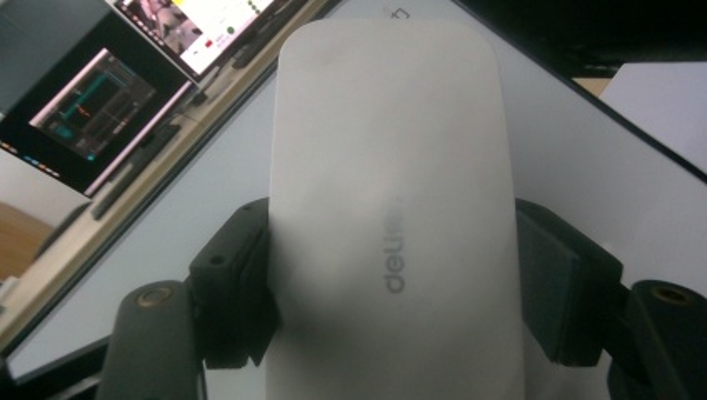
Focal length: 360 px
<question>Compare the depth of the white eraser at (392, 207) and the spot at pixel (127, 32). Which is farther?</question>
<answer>The spot at pixel (127, 32)</answer>
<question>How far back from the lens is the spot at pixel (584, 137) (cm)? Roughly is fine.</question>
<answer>12 centimetres</answer>
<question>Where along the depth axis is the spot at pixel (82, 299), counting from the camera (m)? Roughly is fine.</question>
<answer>0.11 metres</answer>
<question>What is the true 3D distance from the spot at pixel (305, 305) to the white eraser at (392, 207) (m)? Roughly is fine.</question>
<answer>0.03 metres</answer>
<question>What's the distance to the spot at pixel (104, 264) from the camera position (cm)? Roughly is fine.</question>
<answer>11 centimetres</answer>
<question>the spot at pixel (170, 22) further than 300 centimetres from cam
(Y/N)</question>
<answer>N</answer>
